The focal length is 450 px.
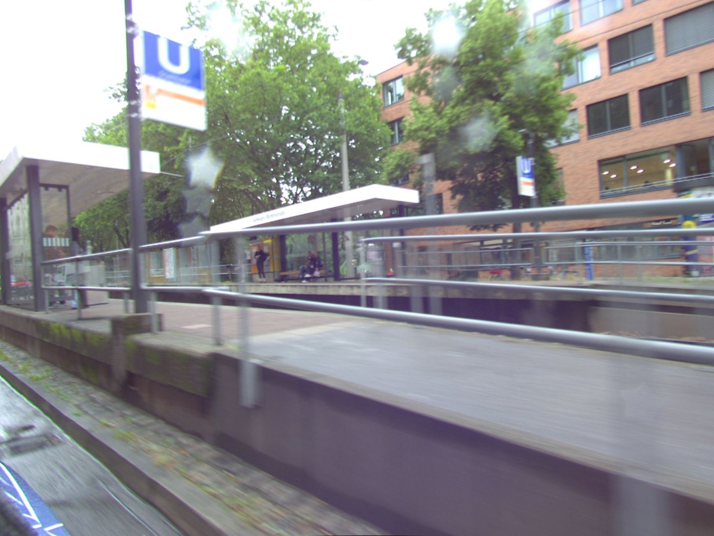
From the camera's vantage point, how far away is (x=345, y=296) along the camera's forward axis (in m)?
15.8

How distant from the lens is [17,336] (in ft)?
29.6

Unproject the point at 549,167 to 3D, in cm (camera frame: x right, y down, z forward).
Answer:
(787, -397, 1792)

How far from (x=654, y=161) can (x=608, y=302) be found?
21244 mm

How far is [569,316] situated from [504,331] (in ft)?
5.49

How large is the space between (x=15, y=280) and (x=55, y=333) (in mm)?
4721

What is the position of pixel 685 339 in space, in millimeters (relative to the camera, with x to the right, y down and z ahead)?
(6247, 1322, 8270)

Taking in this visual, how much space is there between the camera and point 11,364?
23.4 feet

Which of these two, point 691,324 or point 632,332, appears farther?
point 632,332

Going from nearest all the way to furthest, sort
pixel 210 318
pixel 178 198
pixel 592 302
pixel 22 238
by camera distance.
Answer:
pixel 210 318, pixel 22 238, pixel 592 302, pixel 178 198

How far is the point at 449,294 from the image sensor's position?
11.9 m

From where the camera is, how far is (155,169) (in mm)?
9236

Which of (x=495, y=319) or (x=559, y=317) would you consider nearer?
(x=559, y=317)

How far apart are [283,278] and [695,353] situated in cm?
1364

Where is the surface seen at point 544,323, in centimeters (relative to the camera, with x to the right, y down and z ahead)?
(463, 132, 1083)

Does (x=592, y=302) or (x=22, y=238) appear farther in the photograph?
(x=592, y=302)

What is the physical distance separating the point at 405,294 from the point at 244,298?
991cm

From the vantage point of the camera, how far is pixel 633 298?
9.17 m

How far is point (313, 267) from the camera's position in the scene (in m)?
18.5

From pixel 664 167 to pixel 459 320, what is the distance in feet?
77.3

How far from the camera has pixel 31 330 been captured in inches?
300

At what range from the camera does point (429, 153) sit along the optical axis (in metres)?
4.56

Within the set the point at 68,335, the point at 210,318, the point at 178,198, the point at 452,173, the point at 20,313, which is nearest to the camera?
the point at 210,318
